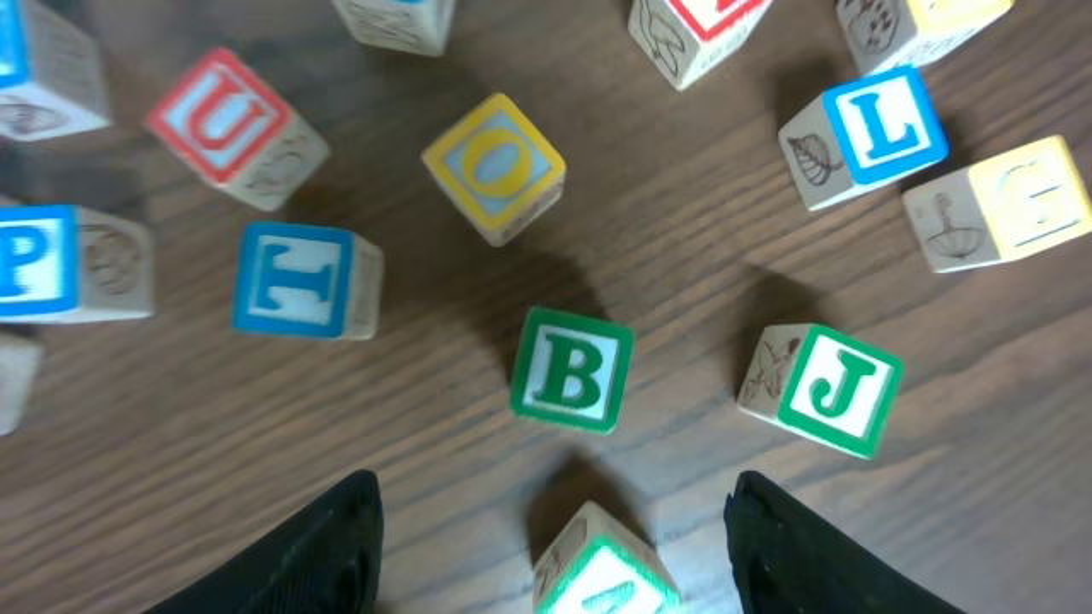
please estimate depth for the yellow block @ (1026,181) 6.3 inches.
need width of the green block @ (574,357) 1.2 inches.
Depth estimate for the green block @ (574,357), please. 6.0 inches.
